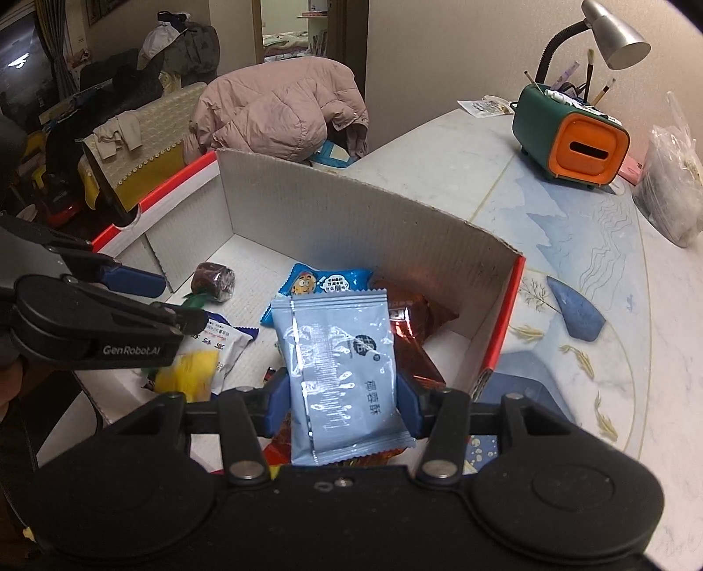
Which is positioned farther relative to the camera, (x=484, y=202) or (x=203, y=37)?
(x=203, y=37)

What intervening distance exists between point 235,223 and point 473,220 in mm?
281

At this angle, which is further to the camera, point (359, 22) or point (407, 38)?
point (359, 22)

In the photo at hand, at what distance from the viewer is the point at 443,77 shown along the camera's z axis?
2.826 ft

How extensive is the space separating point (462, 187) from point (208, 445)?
1.417 feet

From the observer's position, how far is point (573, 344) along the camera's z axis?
0.883 ft

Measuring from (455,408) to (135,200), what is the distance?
1.755 m

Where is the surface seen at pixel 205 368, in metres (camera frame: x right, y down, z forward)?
(-0.097, 0.048, 0.210)

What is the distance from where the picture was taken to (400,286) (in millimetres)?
270

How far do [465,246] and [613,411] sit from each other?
9.00 inches

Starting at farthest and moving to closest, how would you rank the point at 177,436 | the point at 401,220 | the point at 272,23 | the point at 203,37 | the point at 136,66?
the point at 272,23 → the point at 136,66 → the point at 203,37 → the point at 401,220 → the point at 177,436

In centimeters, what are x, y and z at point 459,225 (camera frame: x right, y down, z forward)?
(7.6, -5.0, 20.5)

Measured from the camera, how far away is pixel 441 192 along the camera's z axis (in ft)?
1.341

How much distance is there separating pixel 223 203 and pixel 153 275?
0.432 ft

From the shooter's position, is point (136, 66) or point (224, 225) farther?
point (136, 66)

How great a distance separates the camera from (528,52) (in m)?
0.630

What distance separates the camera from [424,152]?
0.477 m

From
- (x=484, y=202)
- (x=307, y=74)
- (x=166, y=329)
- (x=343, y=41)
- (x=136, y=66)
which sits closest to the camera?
(x=166, y=329)

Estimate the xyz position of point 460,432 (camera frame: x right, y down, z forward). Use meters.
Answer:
(0.027, 0.032, 0.070)

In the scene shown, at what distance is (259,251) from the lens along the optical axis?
0.330 meters

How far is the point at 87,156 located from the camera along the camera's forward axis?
1089mm

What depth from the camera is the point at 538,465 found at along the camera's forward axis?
0.052 m

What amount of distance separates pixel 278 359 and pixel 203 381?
0.067 metres
